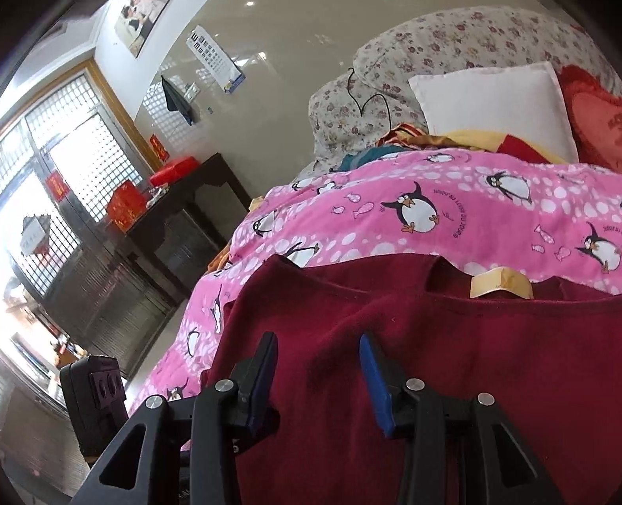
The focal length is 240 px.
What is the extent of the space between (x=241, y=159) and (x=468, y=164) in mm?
1497

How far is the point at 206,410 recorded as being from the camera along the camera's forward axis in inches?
2.28

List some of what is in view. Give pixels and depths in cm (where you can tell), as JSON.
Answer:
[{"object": "white pillow", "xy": [494, 104]}, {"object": "garment", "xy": [490, 352], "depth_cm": 8.9}, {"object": "dark side table", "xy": [176, 195], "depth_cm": 129.9}, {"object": "red cushion", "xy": [596, 116]}]

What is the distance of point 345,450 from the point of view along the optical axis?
0.088m

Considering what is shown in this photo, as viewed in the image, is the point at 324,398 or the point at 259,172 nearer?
the point at 324,398

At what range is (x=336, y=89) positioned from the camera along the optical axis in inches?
25.59

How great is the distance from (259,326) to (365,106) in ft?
2.253

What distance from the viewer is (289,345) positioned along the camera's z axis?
0.464 ft

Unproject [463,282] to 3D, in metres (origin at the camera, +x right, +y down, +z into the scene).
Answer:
(0.097, 0.017, 0.132)

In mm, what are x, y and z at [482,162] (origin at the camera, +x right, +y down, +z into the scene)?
(200, -112, 220)

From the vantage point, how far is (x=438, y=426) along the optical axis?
1.93 inches

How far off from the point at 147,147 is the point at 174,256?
1.106 m

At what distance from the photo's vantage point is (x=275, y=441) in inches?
4.09

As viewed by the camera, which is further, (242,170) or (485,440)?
(242,170)

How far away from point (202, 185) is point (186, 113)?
21.55 inches

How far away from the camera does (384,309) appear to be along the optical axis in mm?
124

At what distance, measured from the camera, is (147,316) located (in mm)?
1810
